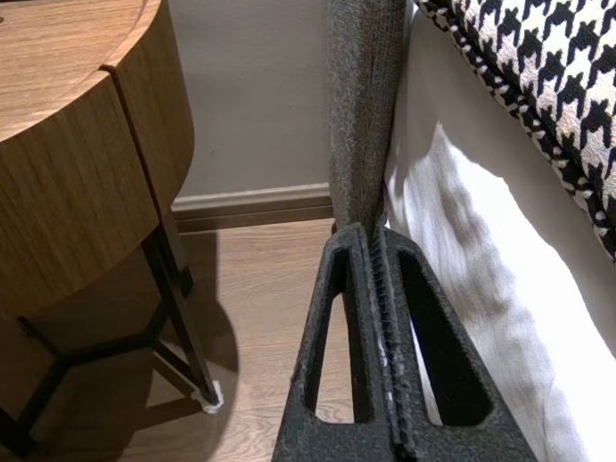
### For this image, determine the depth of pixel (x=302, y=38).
around 78.8 centimetres

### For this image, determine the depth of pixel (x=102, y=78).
around 39.4 centimetres

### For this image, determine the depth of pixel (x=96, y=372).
around 89.1 centimetres

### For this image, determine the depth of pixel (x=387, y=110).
around 53.5 centimetres

